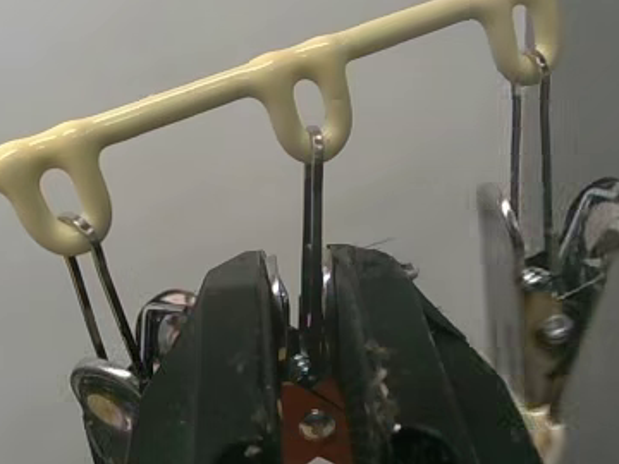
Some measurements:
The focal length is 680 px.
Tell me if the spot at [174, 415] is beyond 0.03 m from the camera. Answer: Yes.
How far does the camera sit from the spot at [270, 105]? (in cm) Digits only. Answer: 11.1
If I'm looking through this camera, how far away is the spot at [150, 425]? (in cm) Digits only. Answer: 6.7
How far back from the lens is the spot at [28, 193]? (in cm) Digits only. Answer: 10.3
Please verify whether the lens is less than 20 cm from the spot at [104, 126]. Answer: Yes.
